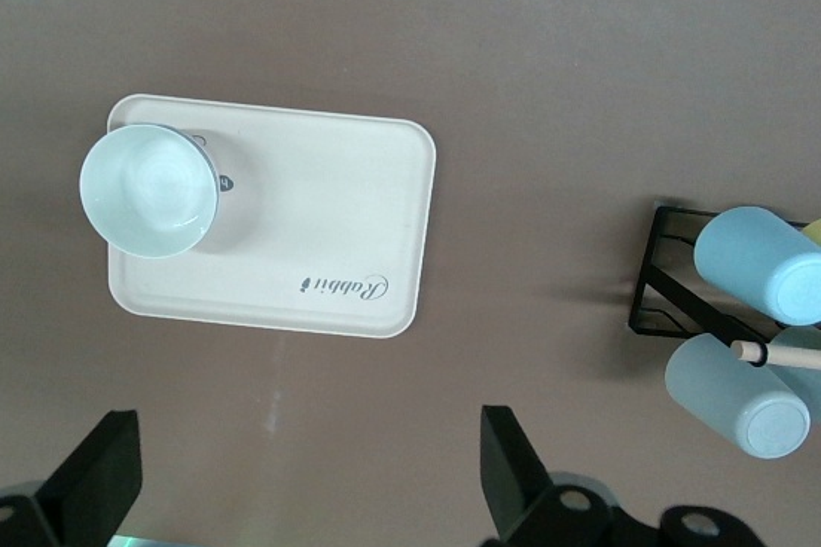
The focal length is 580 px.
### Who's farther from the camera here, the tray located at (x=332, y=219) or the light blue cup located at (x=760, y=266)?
tray

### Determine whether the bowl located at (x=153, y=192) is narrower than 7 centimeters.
No.

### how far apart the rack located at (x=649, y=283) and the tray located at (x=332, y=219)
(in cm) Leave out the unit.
30.9

